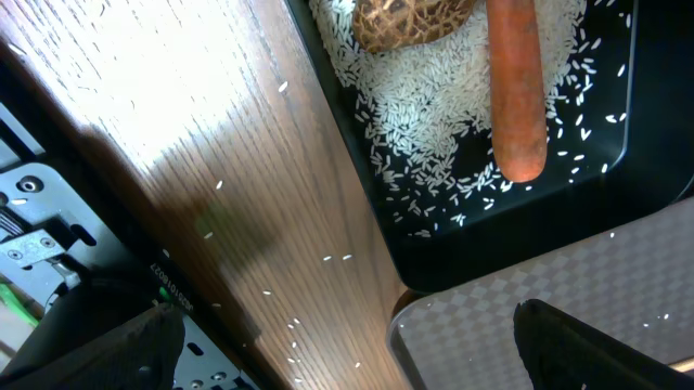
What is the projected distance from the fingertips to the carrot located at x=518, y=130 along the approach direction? Roughly 11.4 cm ahead of the tips.
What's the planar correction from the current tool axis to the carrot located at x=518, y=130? The gripper should go 9.1 cm right and 2.1 cm up.
